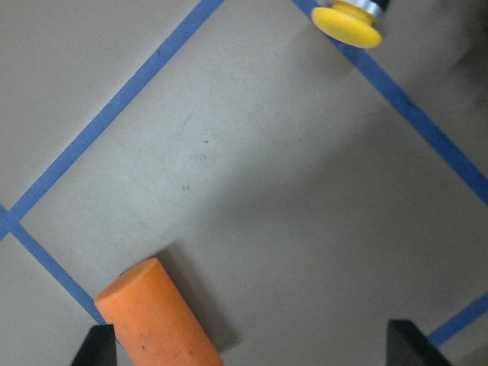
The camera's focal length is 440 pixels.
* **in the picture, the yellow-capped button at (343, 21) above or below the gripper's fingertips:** above
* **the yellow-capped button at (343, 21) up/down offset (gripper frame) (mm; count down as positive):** -124
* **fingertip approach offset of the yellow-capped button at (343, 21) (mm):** 74
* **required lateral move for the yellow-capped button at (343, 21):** right
